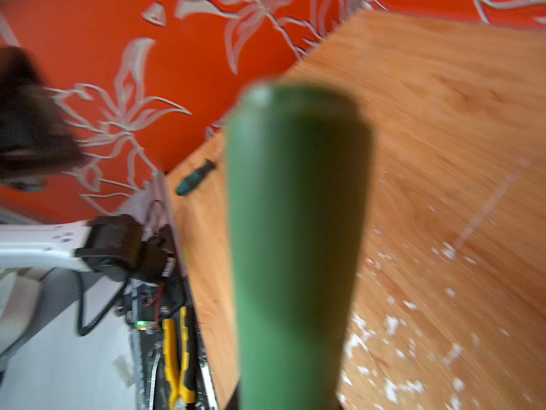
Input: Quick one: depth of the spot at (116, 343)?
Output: 45.0 centimetres
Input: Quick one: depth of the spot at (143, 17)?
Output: 49.2 centimetres
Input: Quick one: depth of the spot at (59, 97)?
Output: 51.4 centimetres
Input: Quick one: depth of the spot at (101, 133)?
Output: 58.5 centimetres
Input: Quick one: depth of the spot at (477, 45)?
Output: 39.1 centimetres
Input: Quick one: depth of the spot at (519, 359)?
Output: 20.6 centimetres
